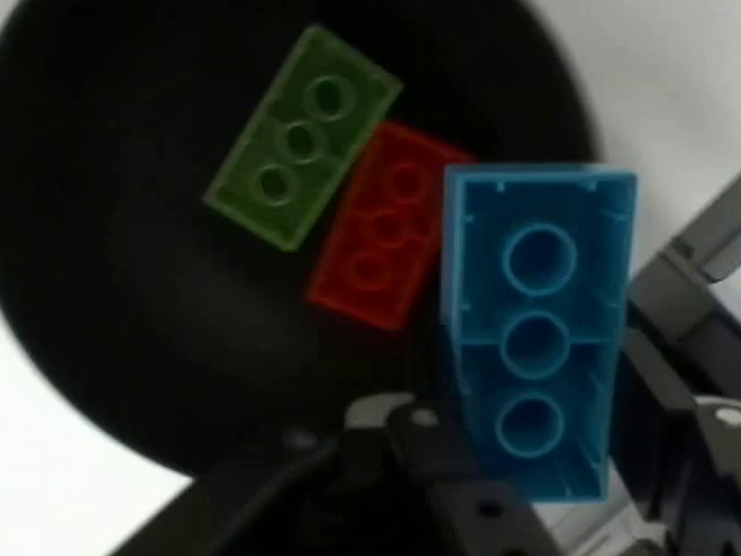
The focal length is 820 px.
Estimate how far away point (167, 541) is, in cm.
9.6
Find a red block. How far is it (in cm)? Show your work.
Pixel: (387, 227)
Edge pixels: (354, 319), (423, 132)
Span in pixels = sqrt((423 - 354)^2 + (319 - 132)^2) = 199 px
Actual span: about 6.2 cm
Distance from the camera = focal length * actual span / span in pixels = 820 * 6.2 / 199 = 25.5 cm
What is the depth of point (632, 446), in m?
0.157
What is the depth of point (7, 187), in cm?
22.8
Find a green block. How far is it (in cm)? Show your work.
Pixel: (303, 139)
Edge pixels: (248, 230), (357, 51)
Span in pixels = sqrt((357 - 248)^2 + (230 - 51)^2) = 210 px
Actual span: about 6.5 cm
Distance from the camera = focal length * actual span / span in pixels = 820 * 6.5 / 210 = 25.4 cm
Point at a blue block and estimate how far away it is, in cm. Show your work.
Pixel: (534, 303)
Edge pixels: (443, 327), (621, 336)
Span in pixels = sqrt((621 - 443)^2 + (336 - 327)^2) = 178 px
Actual span: about 3.3 cm
Distance from the camera = focal length * actual span / span in pixels = 820 * 3.3 / 178 = 15.2 cm
